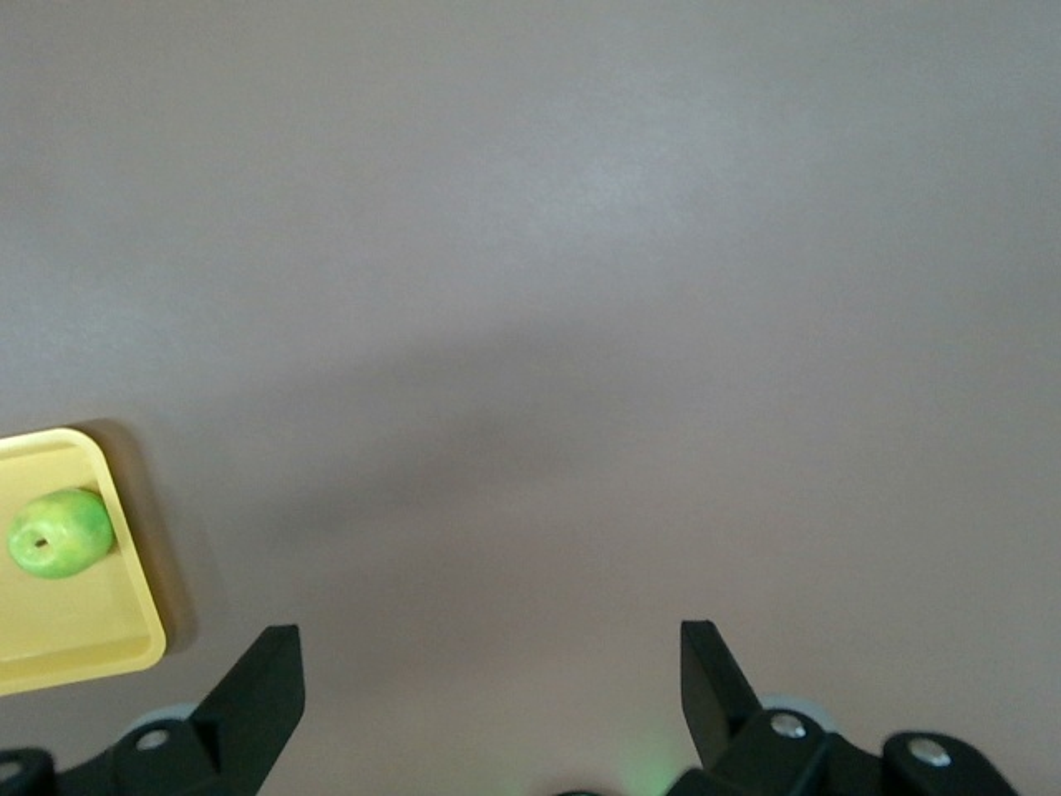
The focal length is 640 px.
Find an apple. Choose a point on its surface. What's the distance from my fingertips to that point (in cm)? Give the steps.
Where the fingertips would meet: pixel (492, 634), depth ≈ 16.4 cm
Apple: pixel (60, 531), depth ≈ 58.8 cm
Forward = object depth − fingertip depth = 58.8 − 16.4 = 42.4 cm
Right of the fingertips ≈ -42.8 cm
Down from the fingertips ≈ 6.1 cm
Straight-line distance = √(forward² + right² + down²) = √(42.4² + (-42.8)² + 6.1²) = 60.6 cm
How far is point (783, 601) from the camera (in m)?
0.680
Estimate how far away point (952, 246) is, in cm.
60.1
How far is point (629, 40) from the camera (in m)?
0.562
